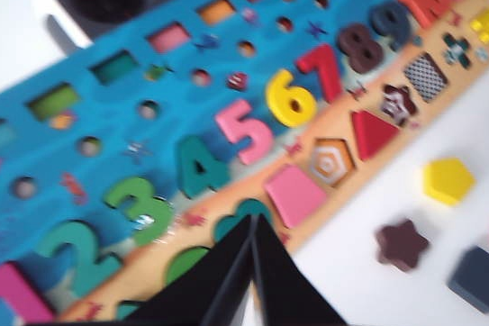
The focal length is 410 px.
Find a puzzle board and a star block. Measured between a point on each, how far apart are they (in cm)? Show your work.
Puzzle board: at (116, 129), depth ~ 23.4 cm
Star block: at (402, 244), depth ~ 26.3 cm
Offset across the image ~ 18.7 cm
Depth offset = 26.3 - 23.4 = 2.9 cm
Distance = sqrt(offset across the image**2 + depth offset**2) = sqrt(18.7**2 + 2.9**2) = 18.9 cm
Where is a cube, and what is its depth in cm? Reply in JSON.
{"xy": [482, 279], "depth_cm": 25.9}
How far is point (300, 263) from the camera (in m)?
0.257
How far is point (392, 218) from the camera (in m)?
0.280
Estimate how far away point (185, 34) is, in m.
0.265
